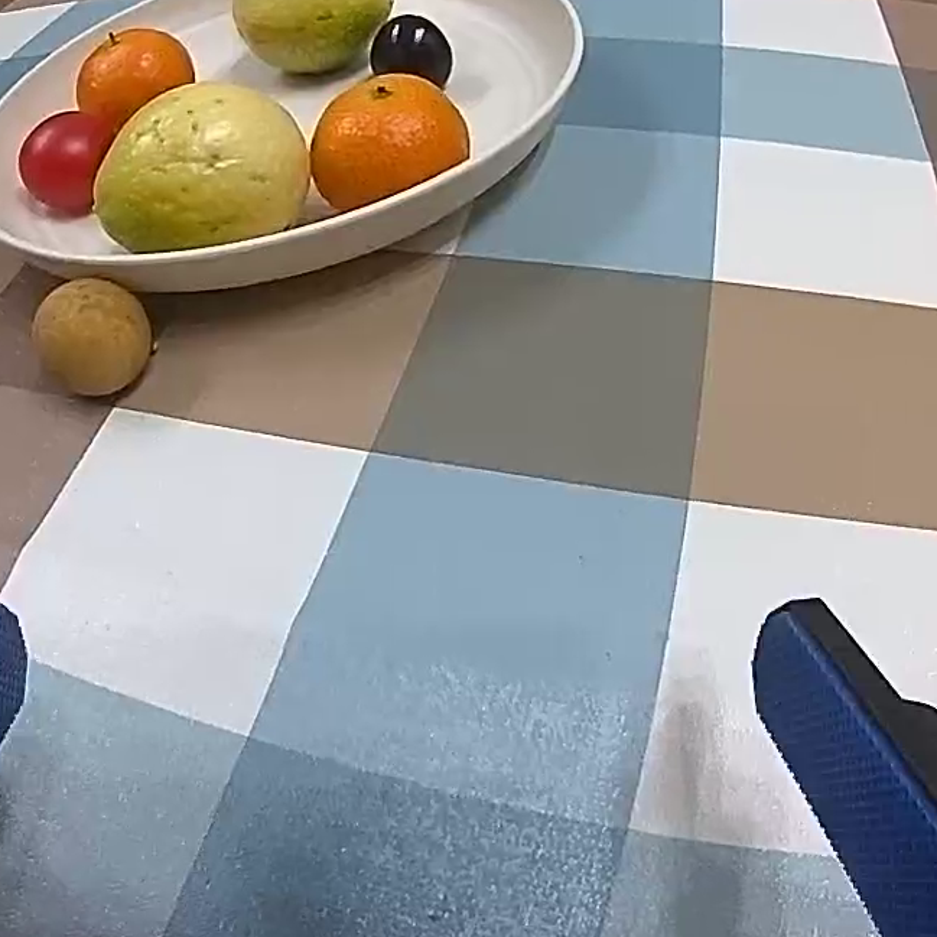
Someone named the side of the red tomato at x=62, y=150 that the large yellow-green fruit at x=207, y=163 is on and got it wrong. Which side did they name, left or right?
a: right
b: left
b: left
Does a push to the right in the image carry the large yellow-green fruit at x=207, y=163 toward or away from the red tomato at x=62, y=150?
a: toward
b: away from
b: away from
